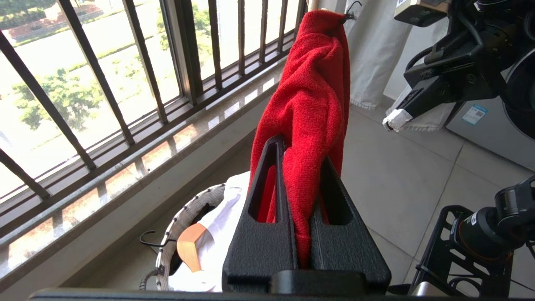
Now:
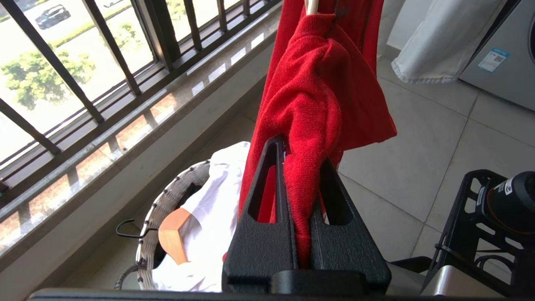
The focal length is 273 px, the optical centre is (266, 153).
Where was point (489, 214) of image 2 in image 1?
[460, 242]
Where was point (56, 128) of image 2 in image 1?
[95, 146]
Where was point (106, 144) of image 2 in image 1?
[133, 164]
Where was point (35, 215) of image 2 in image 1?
[67, 221]
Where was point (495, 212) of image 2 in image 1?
[465, 240]
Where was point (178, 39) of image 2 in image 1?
[202, 78]
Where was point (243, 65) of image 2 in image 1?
[255, 104]
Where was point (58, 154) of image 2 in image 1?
[93, 170]
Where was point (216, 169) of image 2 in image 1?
[230, 191]
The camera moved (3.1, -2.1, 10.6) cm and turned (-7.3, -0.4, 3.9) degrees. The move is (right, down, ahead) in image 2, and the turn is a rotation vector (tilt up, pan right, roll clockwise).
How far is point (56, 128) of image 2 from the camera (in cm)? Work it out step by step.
Same point in image 1: (95, 146)
Lens distortion: small
Corrected for the turn = (95, 146) rotated by (7.3, 0.4, -3.9) degrees = (95, 123)
Parallax in x = 95 - 56 = 39 px
Pixels from centre = 95 - 266 = -171 px
Depth = (focal length · move right - pixels from centre · move ahead) / parallax = (273 · 3.1 - (-171) · 10.6) / 39 = (846.3 - (-1812.6)) / 39 = 2658.9 / 39 = 68.2 cm
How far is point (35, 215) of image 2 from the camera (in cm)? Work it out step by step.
Same point in image 1: (67, 221)
Lens distortion: small
Corrected for the turn = (67, 221) rotated by (7.3, 0.4, -3.9) degrees = (79, 198)
Parallax in x = 79 - 35 = 44 px
Pixels from centre = 79 - 266 = -187 px
Depth = (focal length · move right - pixels from centre · move ahead) / parallax = (273 · 3.1 - (-187) · 10.6) / 44 = (846.3 - (-1982.2)) / 44 = 2828.5 / 44 = 64.3 cm
